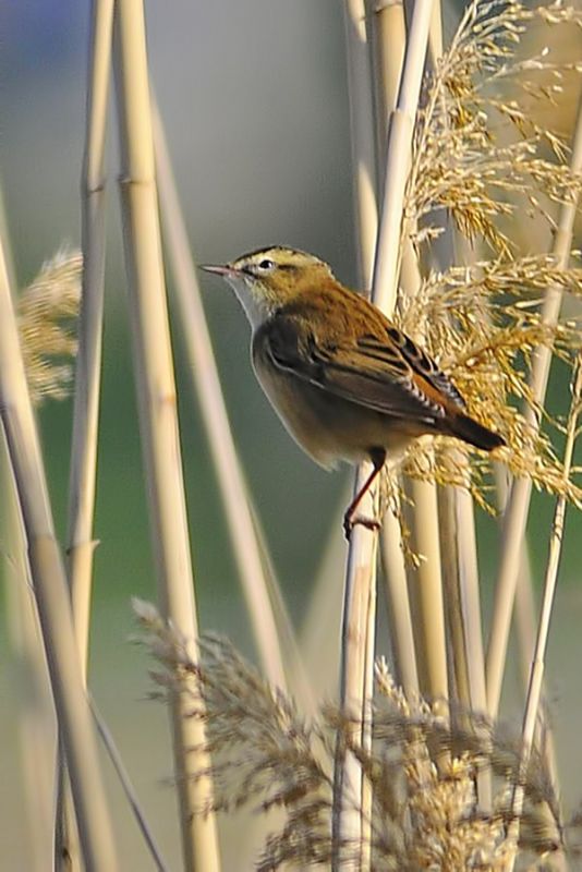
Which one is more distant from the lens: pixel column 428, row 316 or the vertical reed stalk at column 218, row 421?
the vertical reed stalk at column 218, row 421

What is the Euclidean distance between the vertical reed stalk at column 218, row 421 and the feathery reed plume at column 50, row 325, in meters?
0.084 meters

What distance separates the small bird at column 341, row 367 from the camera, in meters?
0.680 meters

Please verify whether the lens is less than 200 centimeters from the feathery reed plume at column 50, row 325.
yep

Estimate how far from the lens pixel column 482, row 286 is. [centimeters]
60.9 centimeters

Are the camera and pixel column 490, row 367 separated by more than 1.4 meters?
nope

